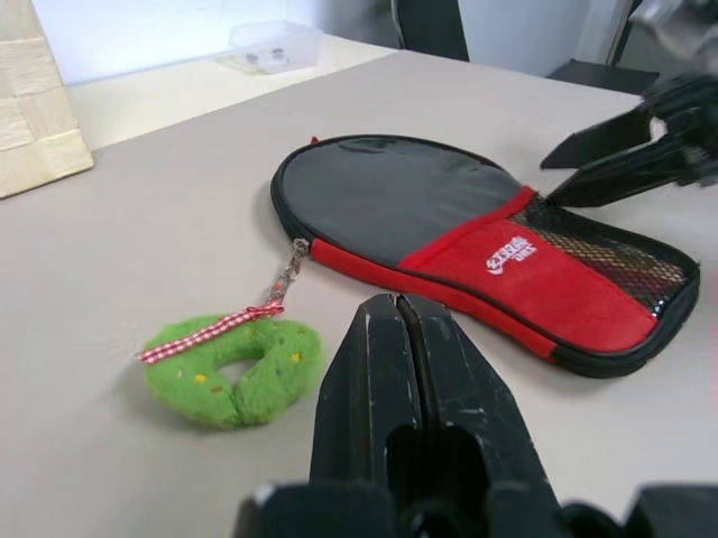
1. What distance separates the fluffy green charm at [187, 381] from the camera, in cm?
I'd say 17.9 centimetres.
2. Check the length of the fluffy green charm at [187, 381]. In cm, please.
Roughly 6.5 centimetres at its longest.
